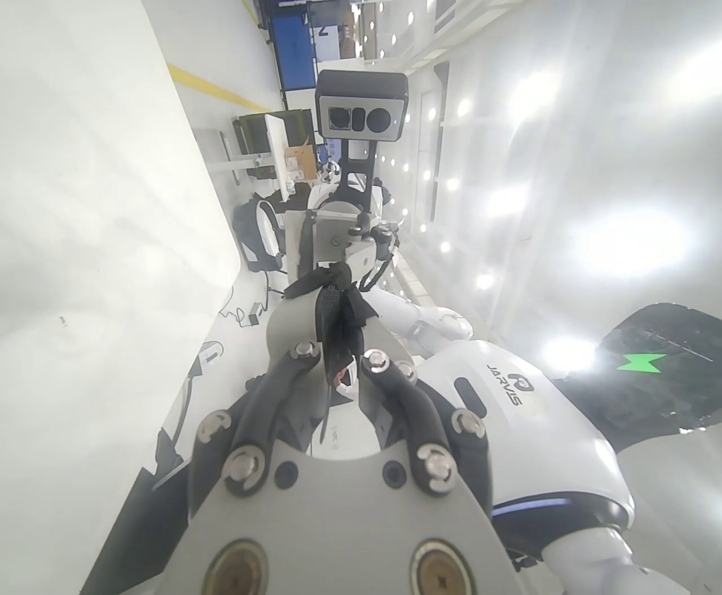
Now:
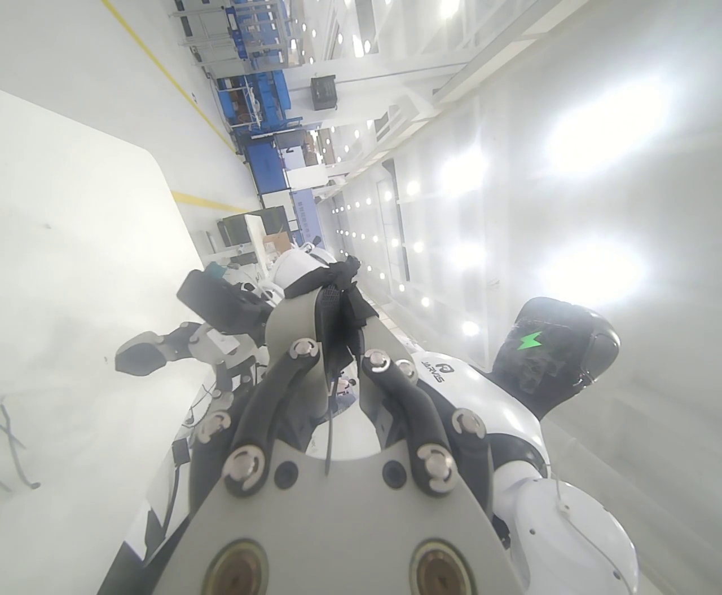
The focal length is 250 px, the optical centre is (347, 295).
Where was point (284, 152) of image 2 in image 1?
[317, 34]
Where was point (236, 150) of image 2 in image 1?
[258, 22]
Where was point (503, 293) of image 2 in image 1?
[533, 253]
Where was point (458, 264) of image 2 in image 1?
[492, 210]
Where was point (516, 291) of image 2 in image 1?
[548, 251]
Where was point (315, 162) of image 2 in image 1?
[352, 54]
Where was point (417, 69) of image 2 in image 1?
out of view
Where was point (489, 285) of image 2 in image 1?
[521, 241]
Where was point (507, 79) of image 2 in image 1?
out of view
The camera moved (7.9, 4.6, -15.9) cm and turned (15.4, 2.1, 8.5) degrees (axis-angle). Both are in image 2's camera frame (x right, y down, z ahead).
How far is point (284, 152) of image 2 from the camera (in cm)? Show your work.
Same point in image 1: (317, 34)
Lens distortion: small
With the camera's turn undone = (317, 34) rotated by (-15.4, -2.1, -8.5) degrees = (288, 150)
Parallax in x = 288 - 284 = 4 px, too small to triangulate
Estimated depth ≈ 648.4 cm
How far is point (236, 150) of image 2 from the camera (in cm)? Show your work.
Same point in image 1: (258, 22)
Lens distortion: small
With the camera's turn undone = (258, 22) rotated by (-15.4, -2.1, -8.5) degrees = (239, 148)
Parallax in x = 239 - 236 = 3 px, too small to triangulate
Estimated depth ≈ 577.4 cm
